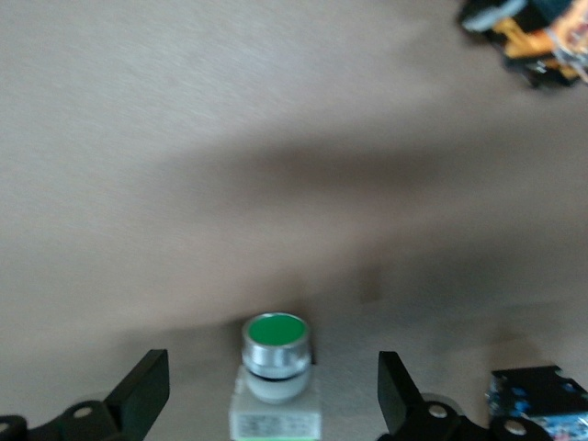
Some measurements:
(1) Work out how far the spot at pixel 322,170 is from the camera's viewpoint. Use inches. Roughly is fine.
Solution: 6
(2) What's the z-distance of the spot at pixel 516,405 from the camera? Use inches. Roughly is fine.
Solution: 6
(3) Where in the image do you see the pale-green button, and how far from the camera (in inches)? If something is missing from the image, reply "not visible".
Solution: 274,371, 6 in
